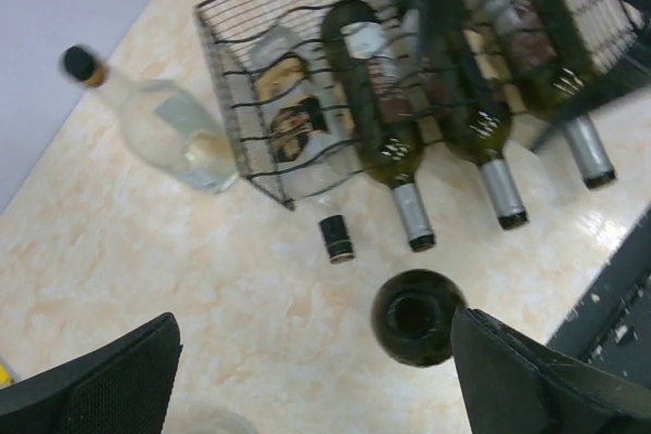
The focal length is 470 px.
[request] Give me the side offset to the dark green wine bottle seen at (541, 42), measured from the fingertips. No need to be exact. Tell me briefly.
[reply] About 22 cm right.
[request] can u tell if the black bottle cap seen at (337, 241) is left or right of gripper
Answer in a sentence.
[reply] I'm going with right.
